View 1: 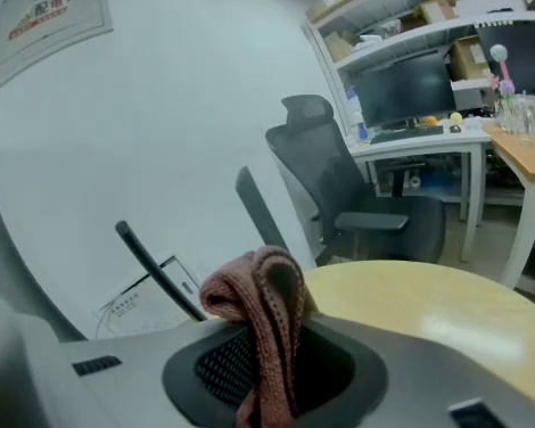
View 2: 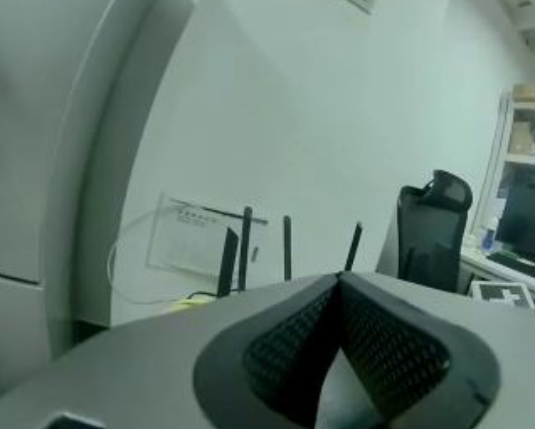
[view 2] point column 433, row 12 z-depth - 69.1 centimetres
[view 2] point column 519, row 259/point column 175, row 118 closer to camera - point column 175, row 118
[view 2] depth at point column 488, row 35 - 104.2 centimetres
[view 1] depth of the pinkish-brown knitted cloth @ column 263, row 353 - 7.4 centimetres
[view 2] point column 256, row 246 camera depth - 80.8 centimetres
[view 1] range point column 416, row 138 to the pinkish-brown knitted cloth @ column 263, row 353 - 109.7 centimetres
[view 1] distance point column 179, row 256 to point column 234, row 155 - 38.4 centimetres
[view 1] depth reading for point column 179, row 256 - 49.0 centimetres
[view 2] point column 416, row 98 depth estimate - 80.5 centimetres
